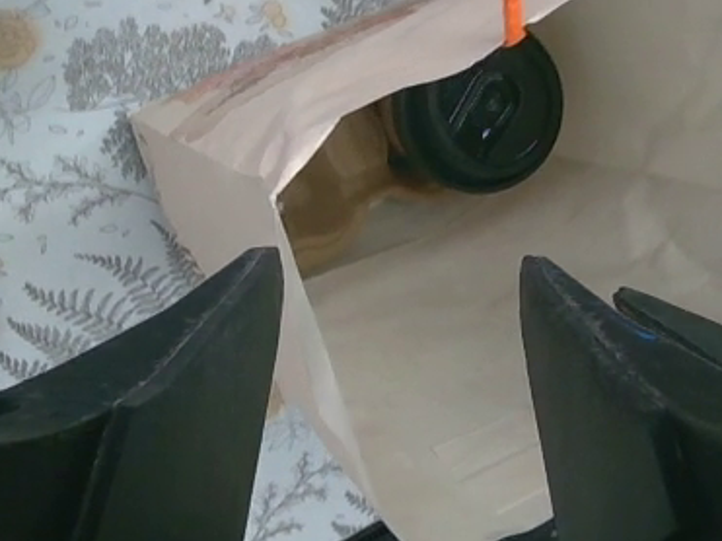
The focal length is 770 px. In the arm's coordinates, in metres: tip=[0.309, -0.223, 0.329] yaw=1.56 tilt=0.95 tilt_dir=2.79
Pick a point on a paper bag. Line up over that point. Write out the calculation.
Paper bag: pixel (717, 176)
Going straight down, the gripper lands at: (169, 205)
Gap right in the image ≈ 0.191 m
Gap up in the image ≈ 0.019 m
Image right, in the arm's axes = (cos(yaw), sin(yaw)) = (cos(1.56), sin(1.56)) = (0.011, 1.000)
Image up, in the arm's axes = (-sin(yaw), cos(yaw)) = (-1.000, 0.011)
Move = gap right × image right + gap up × image up = 0.191 × (0.011, 1.000) + 0.019 × (-1.000, 0.011) = (-0.017, 0.191) m
Goal = tip + move = (0.309, -0.223) + (-0.017, 0.191) = (0.292, -0.032) m
Length of the move = √((-0.017)² + 0.191²) = 0.192 m
Lined up before the move (within 0.02 m)? 0.192 ≥ 0.02, so no
